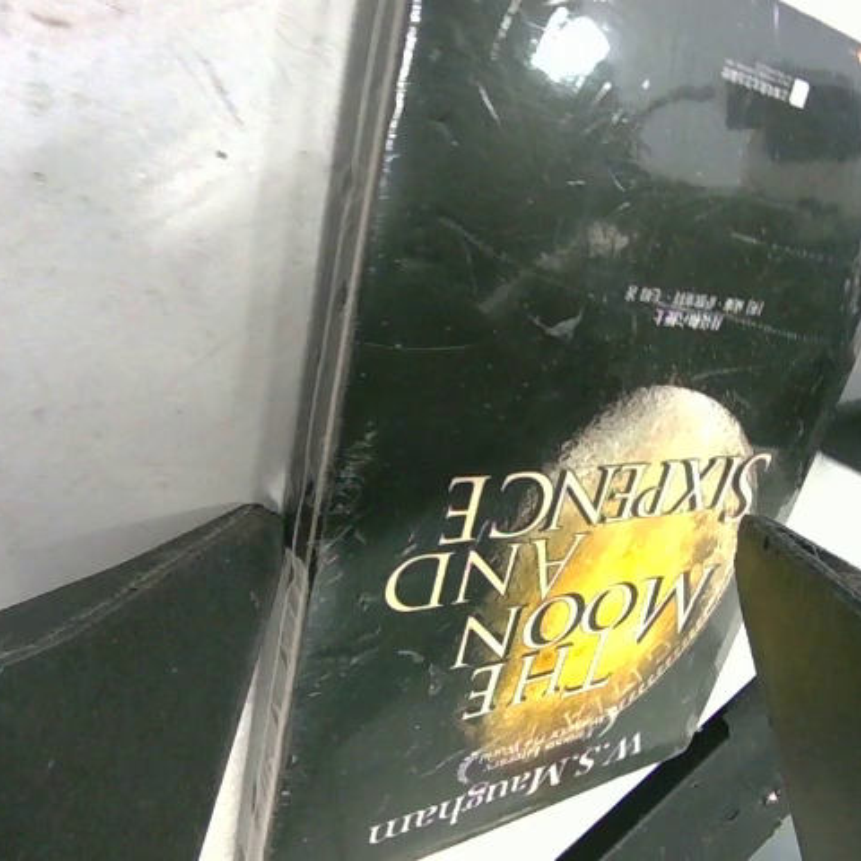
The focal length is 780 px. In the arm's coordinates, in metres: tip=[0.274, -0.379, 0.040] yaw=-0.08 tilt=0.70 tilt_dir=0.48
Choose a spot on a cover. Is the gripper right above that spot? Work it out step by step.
Cover: at (639, 169)
Going straight down, the gripper lands at: (474, 499)
Offset right in the picture ~ 0.038 m
Offset up in the picture ~ 0.060 m
Picture right, in the arm's axes = (cos(yaw), sin(yaw)) = (cos(-0.08), sin(-0.08)) = (0.997, -0.080)
Picture up, in the arm's axes = (-sin(yaw), cos(yaw)) = (0.080, 0.997)
Move = offset right * picture right + offset up * picture up = 0.038 * (0.997, -0.080) + 0.060 * (0.080, 0.997) = (0.043, 0.057) m
Target = tip + move = (0.274, -0.379) + (0.043, 0.057) = (0.317, -0.322) m
Length of the move = sqrt(0.043**2 + 0.057**2) = 0.071 m
Lined up (within 0.02 m)? 0.071 >= 0.02, so no
